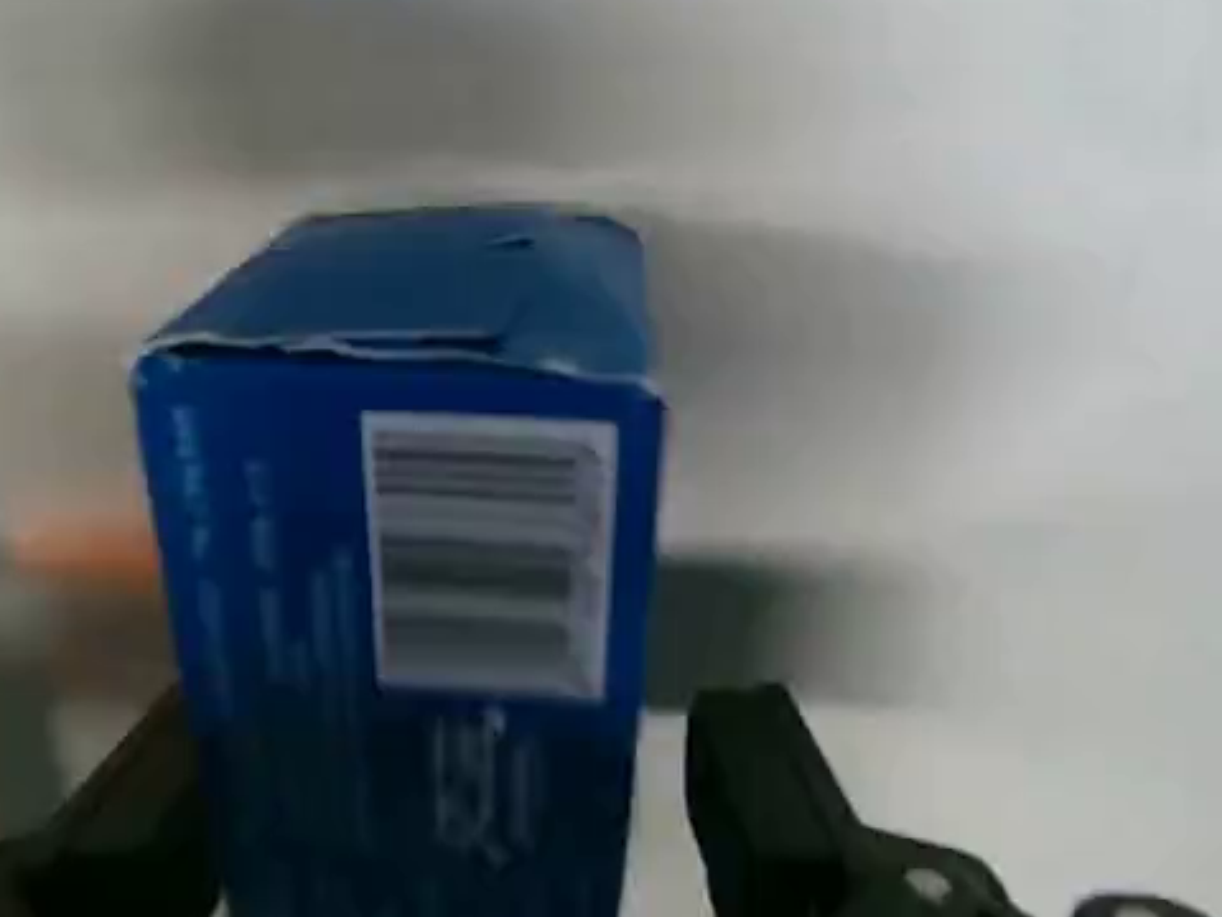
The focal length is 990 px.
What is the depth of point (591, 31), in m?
0.14
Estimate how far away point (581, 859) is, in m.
0.11
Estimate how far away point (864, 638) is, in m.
0.17
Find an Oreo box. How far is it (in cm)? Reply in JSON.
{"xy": [400, 421], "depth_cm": 9.2}
